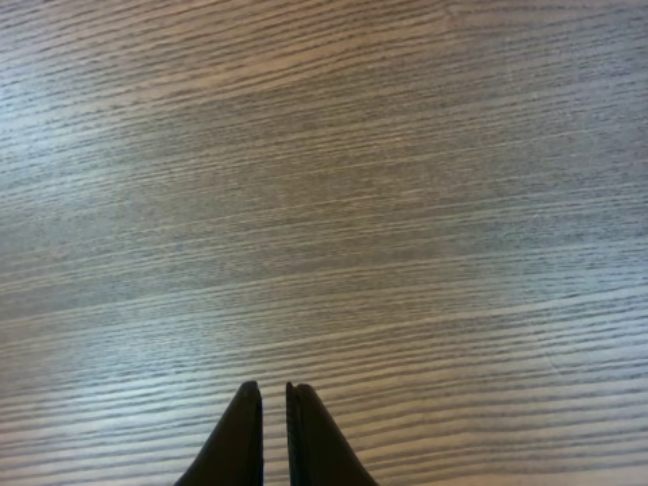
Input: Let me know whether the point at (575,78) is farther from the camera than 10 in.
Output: no
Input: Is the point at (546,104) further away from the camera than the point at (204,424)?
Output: no
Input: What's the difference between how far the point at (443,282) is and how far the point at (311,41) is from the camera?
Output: 1.4 in
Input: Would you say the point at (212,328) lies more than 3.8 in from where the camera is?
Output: yes
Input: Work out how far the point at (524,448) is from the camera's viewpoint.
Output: 9.5 in
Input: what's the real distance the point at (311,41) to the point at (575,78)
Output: 4.2 in
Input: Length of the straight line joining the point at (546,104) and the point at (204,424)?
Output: 8.9 in
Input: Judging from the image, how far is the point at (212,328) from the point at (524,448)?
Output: 7.0 in
